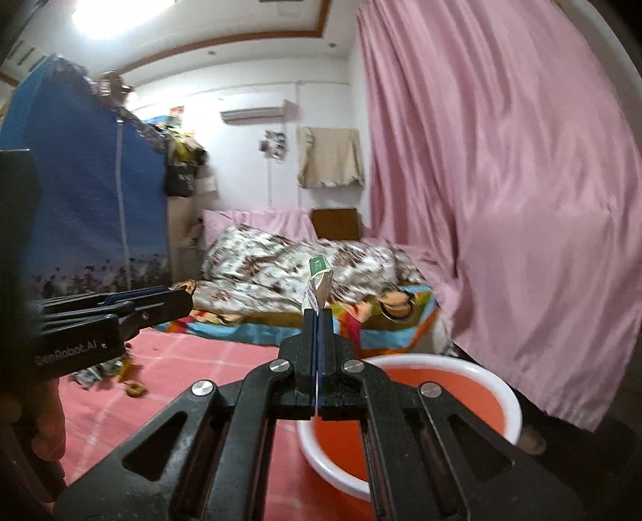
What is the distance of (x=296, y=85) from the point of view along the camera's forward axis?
8.886 feet

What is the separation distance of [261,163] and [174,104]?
167.9 cm

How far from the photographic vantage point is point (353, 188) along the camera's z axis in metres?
2.848

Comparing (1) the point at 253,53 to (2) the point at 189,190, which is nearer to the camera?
(2) the point at 189,190

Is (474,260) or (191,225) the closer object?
(474,260)

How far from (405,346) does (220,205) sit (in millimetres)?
2618

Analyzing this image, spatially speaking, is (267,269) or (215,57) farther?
(215,57)

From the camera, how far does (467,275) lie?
582 mm

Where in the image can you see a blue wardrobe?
(80, 192)

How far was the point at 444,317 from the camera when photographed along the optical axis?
0.670 m

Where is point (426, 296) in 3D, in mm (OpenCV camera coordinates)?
(373, 143, 770)

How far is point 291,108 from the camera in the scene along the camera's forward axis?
2727mm

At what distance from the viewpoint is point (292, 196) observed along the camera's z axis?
2.807m

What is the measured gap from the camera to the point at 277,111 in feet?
8.609

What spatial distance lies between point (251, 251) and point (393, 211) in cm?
98.2

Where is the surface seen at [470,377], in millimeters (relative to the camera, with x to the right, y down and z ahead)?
(236, 188, 288)

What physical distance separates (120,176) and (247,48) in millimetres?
2621

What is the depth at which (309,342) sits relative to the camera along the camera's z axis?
0.097 meters
